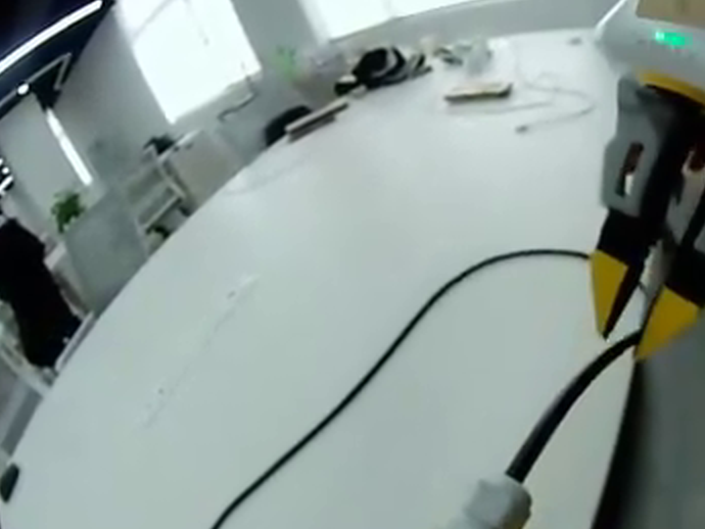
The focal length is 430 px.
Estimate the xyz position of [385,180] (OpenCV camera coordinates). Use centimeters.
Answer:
(5.5, -15.5, 79.2)

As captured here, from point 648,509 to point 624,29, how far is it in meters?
0.29

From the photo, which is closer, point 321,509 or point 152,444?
point 321,509

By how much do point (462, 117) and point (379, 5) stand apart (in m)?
1.88

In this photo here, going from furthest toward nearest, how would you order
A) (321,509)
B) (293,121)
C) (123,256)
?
1. (293,121)
2. (123,256)
3. (321,509)

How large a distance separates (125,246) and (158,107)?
10.508 ft

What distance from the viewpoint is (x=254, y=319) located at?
0.62 metres

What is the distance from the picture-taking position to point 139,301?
0.94 metres

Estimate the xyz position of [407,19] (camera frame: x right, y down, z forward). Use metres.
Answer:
(0.218, -1.443, 2.234)

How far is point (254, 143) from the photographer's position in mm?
1595

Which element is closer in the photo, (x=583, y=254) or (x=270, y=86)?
(x=583, y=254)

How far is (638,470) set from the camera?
9.15 inches

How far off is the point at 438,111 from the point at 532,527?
96.4 cm

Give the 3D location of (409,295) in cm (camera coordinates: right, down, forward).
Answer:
(6.7, 3.6, 50.2)

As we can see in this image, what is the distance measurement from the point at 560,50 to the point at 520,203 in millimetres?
1001

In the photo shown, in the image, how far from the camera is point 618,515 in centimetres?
21.6

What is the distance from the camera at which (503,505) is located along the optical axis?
3.91 inches

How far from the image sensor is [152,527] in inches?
16.04

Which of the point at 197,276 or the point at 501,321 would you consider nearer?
the point at 501,321

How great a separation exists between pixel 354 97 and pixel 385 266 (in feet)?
3.76

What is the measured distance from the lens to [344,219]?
0.73 m

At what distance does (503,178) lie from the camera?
62.6 centimetres

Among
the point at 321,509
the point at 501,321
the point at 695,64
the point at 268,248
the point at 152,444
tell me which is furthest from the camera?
the point at 268,248
